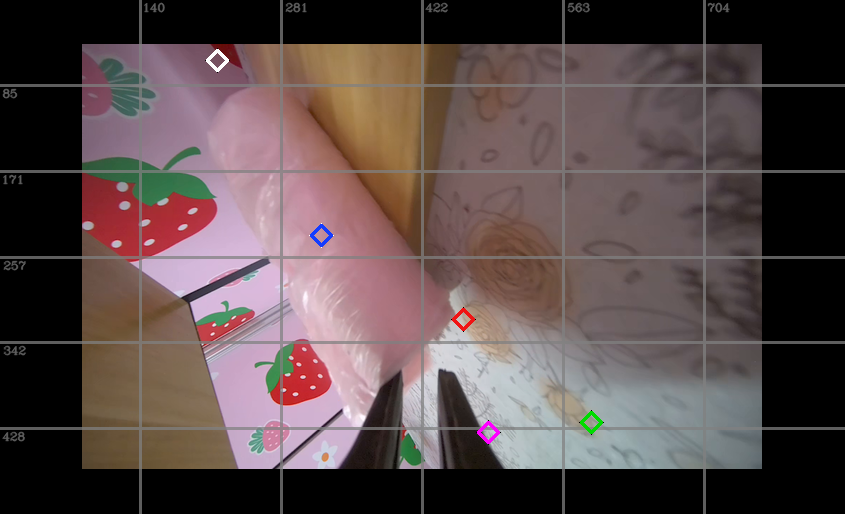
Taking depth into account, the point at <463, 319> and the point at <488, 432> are 10.1 cm apart.
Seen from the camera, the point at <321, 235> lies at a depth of 9.5 cm.
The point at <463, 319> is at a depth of 12.5 cm.
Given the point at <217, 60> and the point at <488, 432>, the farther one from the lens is the point at <217, 60>.
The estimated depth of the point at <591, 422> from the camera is 8.5 cm.
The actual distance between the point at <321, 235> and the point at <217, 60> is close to 32.7 cm.
